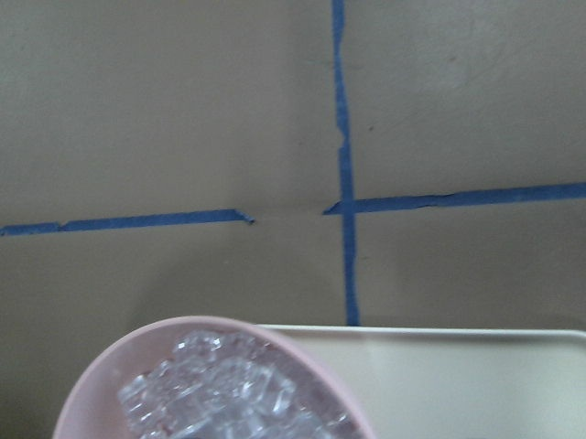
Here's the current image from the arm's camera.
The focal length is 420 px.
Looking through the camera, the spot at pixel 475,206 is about 0.288 m away.
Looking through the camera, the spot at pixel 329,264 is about 0.315 m away.
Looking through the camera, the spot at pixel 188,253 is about 0.351 m away.
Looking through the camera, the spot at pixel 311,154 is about 0.327 m away.
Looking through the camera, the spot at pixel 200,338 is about 0.273 m away.
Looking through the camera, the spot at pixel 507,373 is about 0.269 m away.
